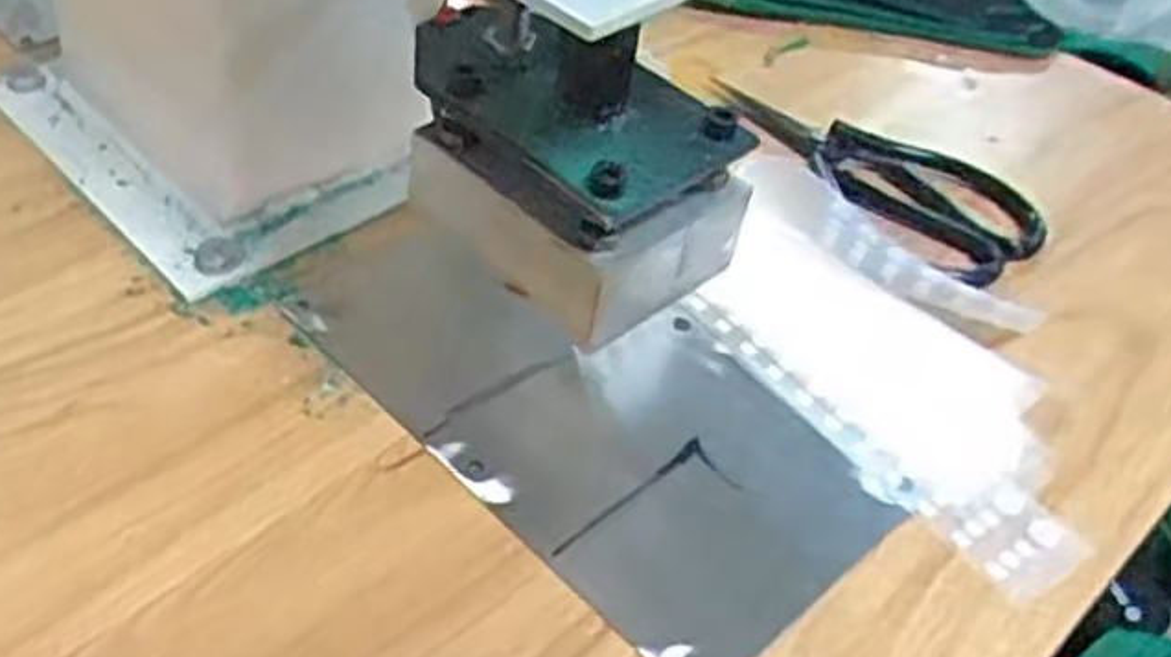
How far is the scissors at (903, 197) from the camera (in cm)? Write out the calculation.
Edge pixels: (719, 85), (997, 280)
Physical size across the view ≈ 17.6 cm
Apparent size = √((997 − 719)² + (280 − 85)²) = 340 px
Focal length ≈ 1160 px
Distance from the camera = focal length × physical size / apparent size = 1160 × 17.6 / 340 = 60.0 cm
